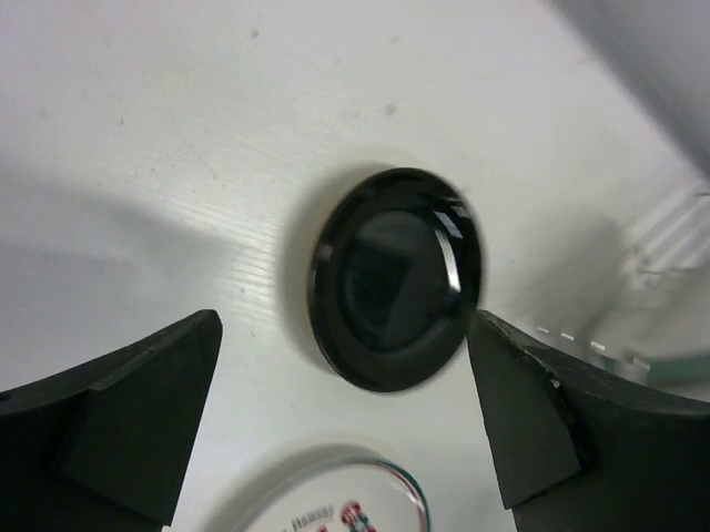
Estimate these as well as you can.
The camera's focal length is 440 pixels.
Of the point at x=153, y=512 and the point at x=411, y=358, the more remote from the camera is the point at x=411, y=358.
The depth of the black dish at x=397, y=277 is 29.7 cm.
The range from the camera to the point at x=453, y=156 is 32.1 cm.
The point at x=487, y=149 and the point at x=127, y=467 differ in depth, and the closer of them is the point at x=127, y=467.
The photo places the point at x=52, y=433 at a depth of 6.9 cm.
